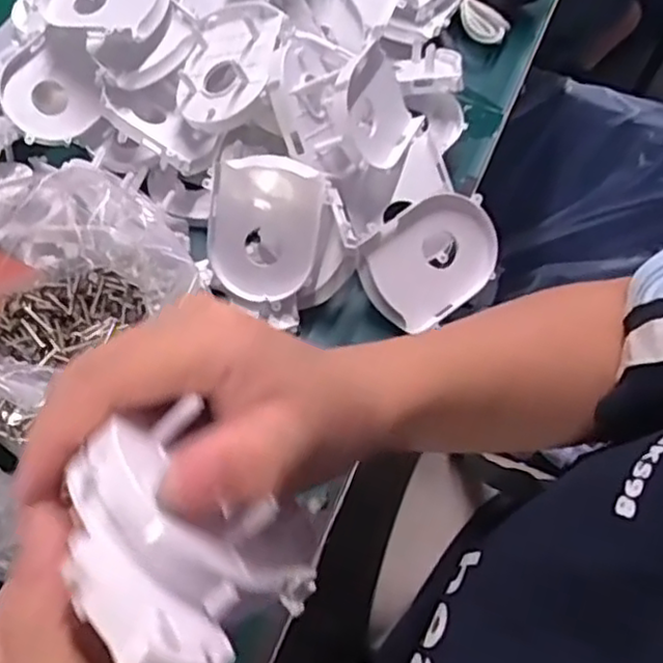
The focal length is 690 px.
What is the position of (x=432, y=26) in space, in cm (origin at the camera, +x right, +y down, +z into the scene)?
(6.8, -22.2, 52.8)

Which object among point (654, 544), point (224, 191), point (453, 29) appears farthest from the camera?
point (453, 29)

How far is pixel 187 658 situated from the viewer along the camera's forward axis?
0.148 metres

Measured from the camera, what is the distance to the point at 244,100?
1.344ft

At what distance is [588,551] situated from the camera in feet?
0.868

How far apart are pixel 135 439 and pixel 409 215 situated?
277 millimetres

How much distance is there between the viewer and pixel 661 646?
23.4cm

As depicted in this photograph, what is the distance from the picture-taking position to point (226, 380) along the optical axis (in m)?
0.197

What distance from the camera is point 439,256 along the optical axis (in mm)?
442

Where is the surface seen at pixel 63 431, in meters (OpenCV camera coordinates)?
(-0.074, 0.027, 0.179)

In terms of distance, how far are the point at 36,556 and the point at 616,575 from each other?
19.4 centimetres

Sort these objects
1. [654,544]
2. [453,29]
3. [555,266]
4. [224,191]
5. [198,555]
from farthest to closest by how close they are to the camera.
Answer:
1. [555,266]
2. [453,29]
3. [224,191]
4. [654,544]
5. [198,555]

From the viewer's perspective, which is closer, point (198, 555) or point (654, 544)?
point (198, 555)

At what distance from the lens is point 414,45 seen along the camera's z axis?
523 millimetres

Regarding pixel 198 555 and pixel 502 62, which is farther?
pixel 502 62

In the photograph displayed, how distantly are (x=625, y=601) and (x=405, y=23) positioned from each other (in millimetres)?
419

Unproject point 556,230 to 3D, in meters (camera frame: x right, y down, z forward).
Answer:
(0.262, -0.120, 0.896)

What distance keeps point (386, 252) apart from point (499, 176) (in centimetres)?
51.2

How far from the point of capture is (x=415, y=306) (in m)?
0.430

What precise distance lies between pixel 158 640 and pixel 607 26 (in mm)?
1304

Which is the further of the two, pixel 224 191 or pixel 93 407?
pixel 224 191

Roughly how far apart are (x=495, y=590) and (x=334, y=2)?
1.187 ft

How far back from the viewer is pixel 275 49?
1.367ft
